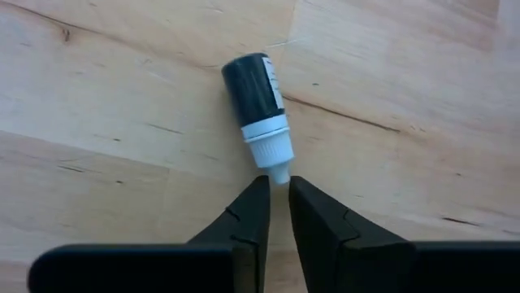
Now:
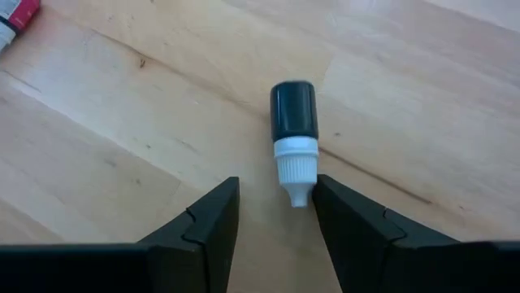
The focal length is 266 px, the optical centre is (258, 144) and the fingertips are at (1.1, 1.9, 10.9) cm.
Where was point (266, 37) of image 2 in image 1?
out of view
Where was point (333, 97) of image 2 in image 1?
[304, 45]
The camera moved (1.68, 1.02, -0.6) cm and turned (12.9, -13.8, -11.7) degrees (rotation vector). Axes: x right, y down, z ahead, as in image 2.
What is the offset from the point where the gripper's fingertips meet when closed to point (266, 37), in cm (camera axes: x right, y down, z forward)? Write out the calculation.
In image 1: out of view, so can't triangulate
Depth: about 10.9 cm
Right of the camera = (x - centre x) * depth / focal length = (266 - 258) * 10.9 / 266 = 0.3 cm
Down from the camera = (y - centre y) * depth / focal length = (37 - 144) * 10.9 / 266 = -4.4 cm
From the fingertips = (right, down, depth) - fingertips = (0.3, -4.4, 10.9) - (1.1, 1.9, 10.9) = (-0.8, -6.3, 0.0) cm
Between the fingers? no
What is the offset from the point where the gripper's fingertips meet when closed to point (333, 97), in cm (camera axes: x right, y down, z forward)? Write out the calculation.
In image 1: (304, 45)
Lens distortion: small
Without the rotation = (304, 45) rotated by (-12.9, 13.8, 11.7) degrees = (384, 122)
Shift in x = 384 - 333 = 51 px
Pixels from centre = 384 - 258 = 126 px
Depth = (focal length * move right - pixels from centre * move ahead) / shift = (266 * 1.68 - 126 * (-0.6)) / 51 = (446.88 - (-75.6)) / 51 = 522.48 / 51 = 10.2 cm
Right of the camera = (x - centre x) * depth / focal length = (333 - 258) * 10.2 / 266 = 2.9 cm
Down from the camera = (y - centre y) * depth / focal length = (97 - 144) * 10.2 / 266 = -1.8 cm
From the fingertips = (right, down, depth) - fingertips = (2.9, -1.8, 10.2) - (1.1, 1.9, 10.9) = (1.8, -3.7, -0.7) cm
Between the fingers? no
